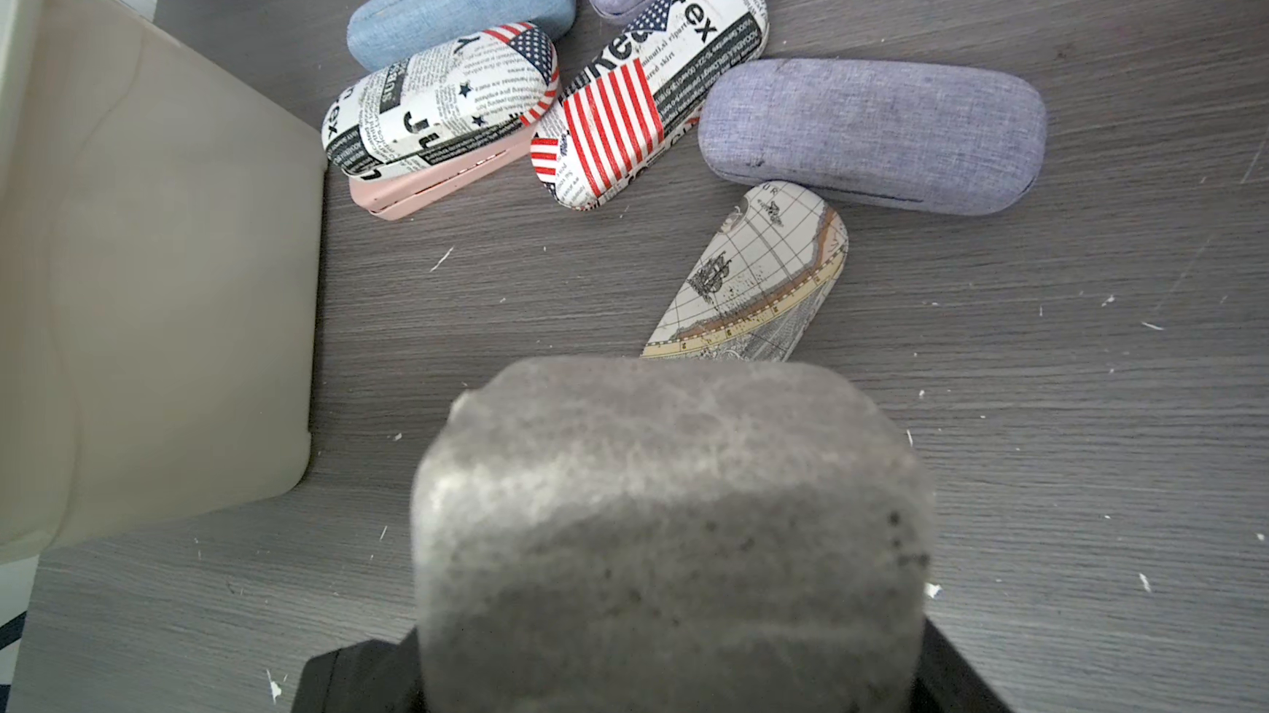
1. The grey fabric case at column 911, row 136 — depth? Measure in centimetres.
21.8 centimetres.
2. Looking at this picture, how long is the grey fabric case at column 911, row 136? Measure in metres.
I'd guess 0.153 metres.
